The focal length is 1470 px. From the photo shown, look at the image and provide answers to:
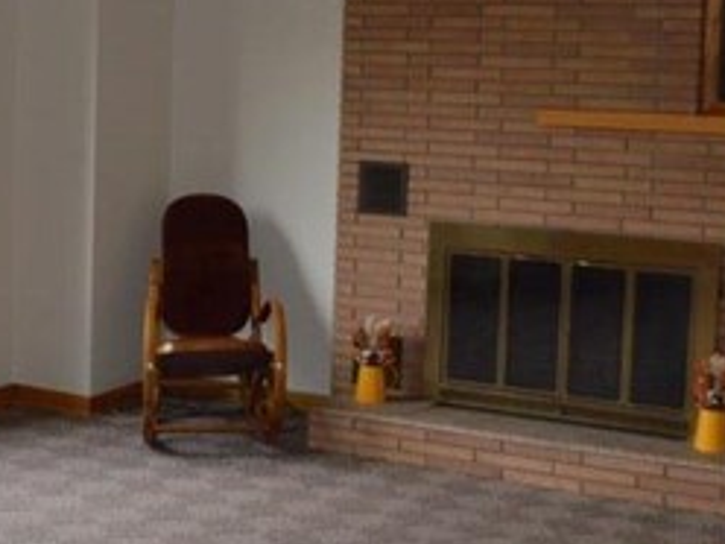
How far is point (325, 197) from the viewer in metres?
6.69

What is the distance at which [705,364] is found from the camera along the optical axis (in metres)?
5.86

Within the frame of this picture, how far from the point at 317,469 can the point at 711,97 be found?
7.09 ft

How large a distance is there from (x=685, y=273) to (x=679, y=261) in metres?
0.05

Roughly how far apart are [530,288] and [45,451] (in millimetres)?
2112

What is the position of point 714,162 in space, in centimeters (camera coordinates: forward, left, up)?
(589, -138, 44)

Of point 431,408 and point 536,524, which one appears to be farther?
point 431,408

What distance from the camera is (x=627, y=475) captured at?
568 centimetres

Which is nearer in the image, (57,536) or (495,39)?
(57,536)

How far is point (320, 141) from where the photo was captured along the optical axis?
21.9ft

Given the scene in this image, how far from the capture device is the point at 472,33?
6.24 m

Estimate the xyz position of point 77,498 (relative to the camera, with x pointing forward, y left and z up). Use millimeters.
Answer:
(5295, 1032, -819)

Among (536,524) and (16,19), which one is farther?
(16,19)

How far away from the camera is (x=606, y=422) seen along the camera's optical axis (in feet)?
19.9

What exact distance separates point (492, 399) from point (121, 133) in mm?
2054

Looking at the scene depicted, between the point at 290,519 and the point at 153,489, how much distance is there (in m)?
0.59

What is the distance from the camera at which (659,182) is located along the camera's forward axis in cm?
599

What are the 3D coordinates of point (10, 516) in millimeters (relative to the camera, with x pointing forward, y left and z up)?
(5054, 1220, -845)

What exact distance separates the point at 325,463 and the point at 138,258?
59.7 inches

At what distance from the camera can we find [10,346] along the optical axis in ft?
22.0

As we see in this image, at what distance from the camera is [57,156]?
6557 millimetres
